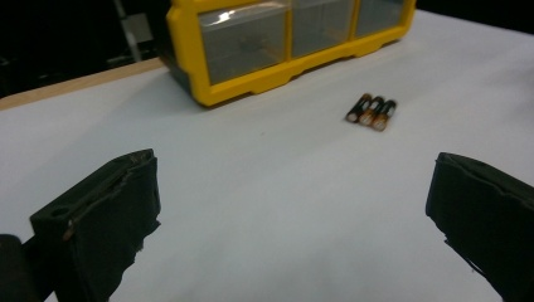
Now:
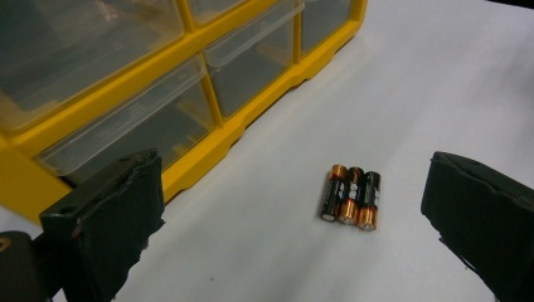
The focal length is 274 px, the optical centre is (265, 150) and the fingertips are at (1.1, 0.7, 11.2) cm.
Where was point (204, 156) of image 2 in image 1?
[271, 74]
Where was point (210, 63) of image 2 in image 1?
[295, 4]
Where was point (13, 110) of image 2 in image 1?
out of view
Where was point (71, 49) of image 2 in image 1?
out of view
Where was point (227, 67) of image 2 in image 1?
[305, 12]
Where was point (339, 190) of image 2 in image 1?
[363, 104]
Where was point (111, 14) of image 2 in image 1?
out of view
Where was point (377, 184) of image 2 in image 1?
[392, 106]
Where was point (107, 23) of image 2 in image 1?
out of view
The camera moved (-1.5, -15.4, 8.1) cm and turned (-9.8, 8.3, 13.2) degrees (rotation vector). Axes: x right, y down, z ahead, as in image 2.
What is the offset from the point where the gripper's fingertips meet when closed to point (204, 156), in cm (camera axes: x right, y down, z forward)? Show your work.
Match in image 1: (271, 74)
Lens distortion: small
Corrected for the turn = (271, 74) rotated by (9.8, -8.3, -13.2) degrees = (206, 25)
Disparity in y = 25 - 156 = -131 px
Pixels from centre = 25 - 150 = -125 px
Depth = (focal length × move down - pixels from centre × move ahead) / disparity = (274 × (-15.4) - (-125) × 8.1) / (-131) = (-4219.6 - (-1012.5)) / (-131) = -3207.1 / (-131) = 24.5 cm
Right of the camera = (x - centre x) × depth / focal length = (204 - 265) × 24.5 / 274 = -5.5 cm
Down from the camera = (y - centre y) × depth / focal length = (156 - 150) × 24.5 / 274 = 0.5 cm
From the fingertips = (right, down, depth) - fingertips = (-5.5, 0.5, 24.5) - (1.1, 0.7, 11.2) = (-6.6, -0.2, 13.3) cm
Is that point where the fingertips would close? no
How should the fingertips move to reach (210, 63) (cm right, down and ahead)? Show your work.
Match in image 1: (295, 4)
Lens distortion: small
Corrected for the turn = (295, 4) rotated by (9.8, -8.3, -13.2) degrees = (213, -62)
Disparity in y = -62 - 63 = -125 px
Pixels from centre = -62 - 150 = -212 px
Depth = (focal length × move down - pixels from centre × move ahead) / disparity = (274 × (-15.4) - (-212) × 8.1) / (-125) = (-4219.6 - (-1717.2)) / (-125) = -2502.4 / (-125) = 20.0 cm
Right of the camera = (x - centre x) × depth / focal length = (210 - 265) × 20.0 / 274 = -4.0 cm
Down from the camera = (y - centre y) × depth / focal length = (63 - 150) × 20.0 / 274 = -6.4 cm
From the fingertips = (right, down, depth) - fingertips = (-4.0, -6.4, 20.0) - (1.1, 0.7, 11.2) = (-5.1, -7.1, 8.8) cm
Is that point where the fingertips would close? no
